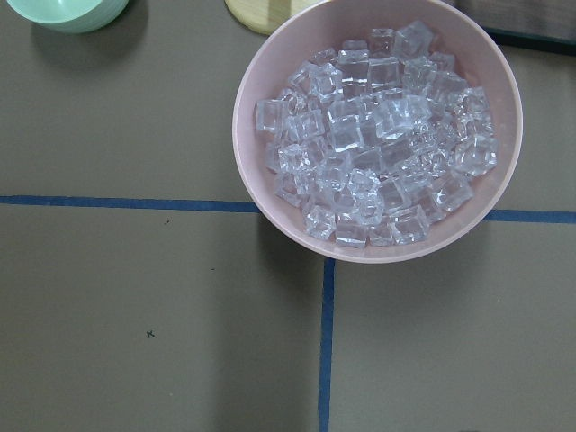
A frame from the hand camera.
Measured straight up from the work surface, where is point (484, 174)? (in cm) around 6.7 cm
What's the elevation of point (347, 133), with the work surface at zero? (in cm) around 6.6 cm
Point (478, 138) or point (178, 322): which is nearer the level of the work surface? point (178, 322)
